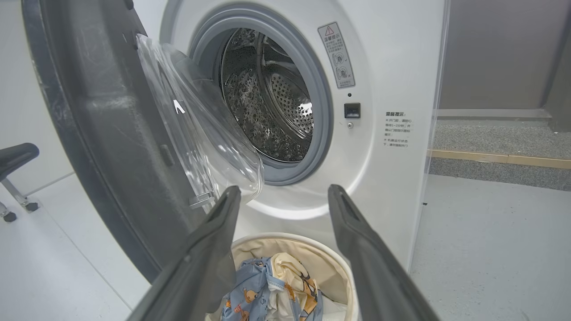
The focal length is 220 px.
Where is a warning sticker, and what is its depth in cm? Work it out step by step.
Pixel: (330, 32)
Edges: (327, 25), (348, 86)
Apparent span = √((348 - 327)² + (86 - 25)²) = 65 px
Real span ≈ 8.3 cm
Distance = focal length × real span / apparent span = 220 × 8.3 / 65 = 28.1 cm
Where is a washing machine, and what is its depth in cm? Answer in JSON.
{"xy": [322, 67], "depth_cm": 31.1}
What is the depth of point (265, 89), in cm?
72.6
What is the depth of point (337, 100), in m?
0.322
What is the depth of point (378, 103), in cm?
27.4
